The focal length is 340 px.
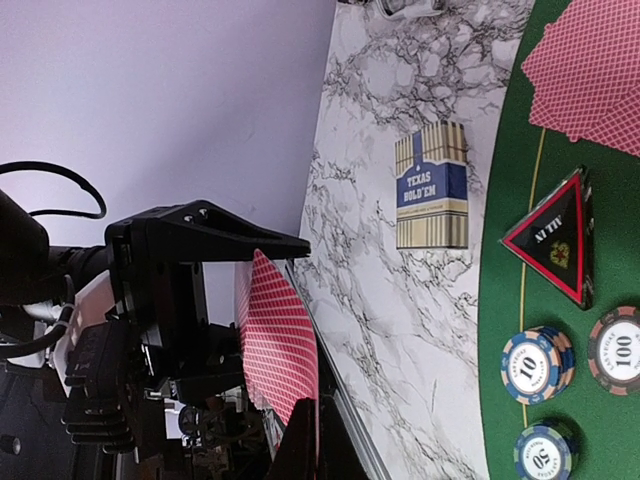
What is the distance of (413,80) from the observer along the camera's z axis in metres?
0.282

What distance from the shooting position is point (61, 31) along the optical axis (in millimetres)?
386

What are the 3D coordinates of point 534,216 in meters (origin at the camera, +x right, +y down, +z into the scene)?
(0.116, -0.011, 0.154)

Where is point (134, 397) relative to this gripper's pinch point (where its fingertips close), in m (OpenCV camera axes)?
(-0.071, 0.011, 0.019)

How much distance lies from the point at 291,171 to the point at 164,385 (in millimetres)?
479

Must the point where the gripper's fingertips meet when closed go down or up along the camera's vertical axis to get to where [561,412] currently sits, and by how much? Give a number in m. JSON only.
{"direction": "down", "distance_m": 0.039}

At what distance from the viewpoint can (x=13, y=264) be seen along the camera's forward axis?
0.136m

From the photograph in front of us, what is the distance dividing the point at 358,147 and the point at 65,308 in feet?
1.130

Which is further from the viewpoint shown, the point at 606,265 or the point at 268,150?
the point at 268,150

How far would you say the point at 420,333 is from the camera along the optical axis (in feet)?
0.871

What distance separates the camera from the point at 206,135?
0.544 m

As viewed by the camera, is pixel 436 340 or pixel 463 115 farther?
pixel 436 340

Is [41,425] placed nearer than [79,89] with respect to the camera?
No

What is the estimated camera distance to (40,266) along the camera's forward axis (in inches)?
6.30

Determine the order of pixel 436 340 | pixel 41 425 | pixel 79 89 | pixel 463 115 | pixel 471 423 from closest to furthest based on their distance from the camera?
pixel 471 423 < pixel 463 115 < pixel 436 340 < pixel 79 89 < pixel 41 425

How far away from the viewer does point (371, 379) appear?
337 mm

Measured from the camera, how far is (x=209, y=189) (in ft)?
1.928

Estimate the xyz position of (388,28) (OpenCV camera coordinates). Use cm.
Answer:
(8.3, -22.6, 32.0)

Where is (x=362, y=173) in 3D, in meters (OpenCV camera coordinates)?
(0.057, -0.072, 0.379)

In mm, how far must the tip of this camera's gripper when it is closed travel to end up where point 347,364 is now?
321

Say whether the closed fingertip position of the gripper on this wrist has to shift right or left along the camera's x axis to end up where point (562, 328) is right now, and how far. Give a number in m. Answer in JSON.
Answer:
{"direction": "right", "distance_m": 0.128}

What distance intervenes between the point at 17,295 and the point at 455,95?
12.56 inches

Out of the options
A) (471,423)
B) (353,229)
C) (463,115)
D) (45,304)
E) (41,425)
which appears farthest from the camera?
(41,425)

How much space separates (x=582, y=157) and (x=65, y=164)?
674 millimetres

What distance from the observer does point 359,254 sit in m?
0.382

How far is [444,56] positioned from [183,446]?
12.171 feet

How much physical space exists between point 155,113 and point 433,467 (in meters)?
0.595
